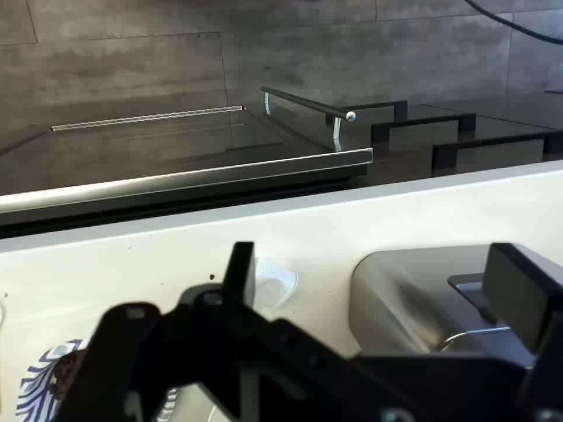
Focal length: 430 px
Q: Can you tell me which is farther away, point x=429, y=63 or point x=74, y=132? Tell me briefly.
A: When point x=429, y=63 and point x=74, y=132 are compared by camera distance, the farther is point x=429, y=63.
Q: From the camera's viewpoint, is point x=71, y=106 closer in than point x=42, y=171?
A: no
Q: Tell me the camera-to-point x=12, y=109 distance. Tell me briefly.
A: From the lens, point x=12, y=109 is about 1112 mm away.
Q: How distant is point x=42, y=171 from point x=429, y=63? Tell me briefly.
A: The Euclidean distance from point x=429, y=63 to point x=42, y=171 measures 1160 mm.
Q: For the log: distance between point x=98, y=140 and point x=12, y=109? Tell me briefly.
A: The 3D distance between point x=98, y=140 and point x=12, y=109 comes to 493 mm.
